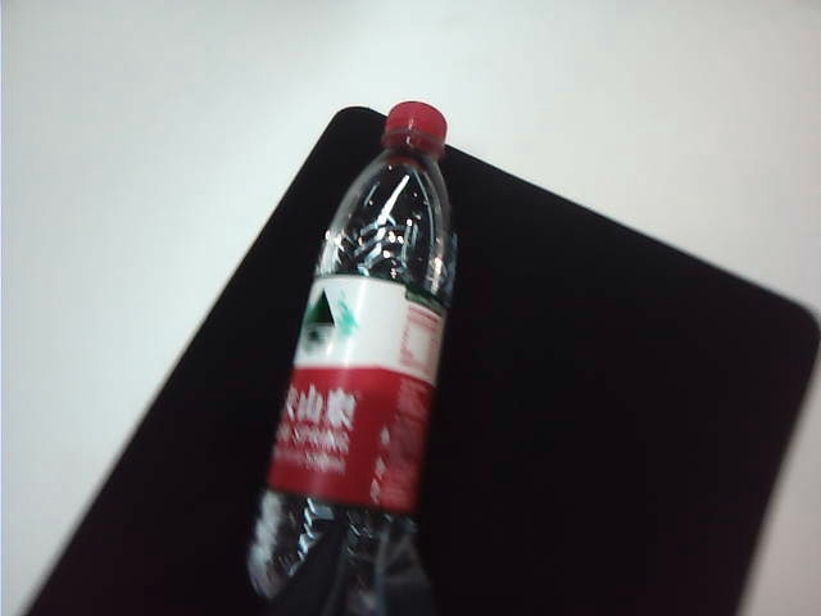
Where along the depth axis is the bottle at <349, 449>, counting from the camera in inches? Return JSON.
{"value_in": 9}

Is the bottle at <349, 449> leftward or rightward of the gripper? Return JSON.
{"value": "left"}

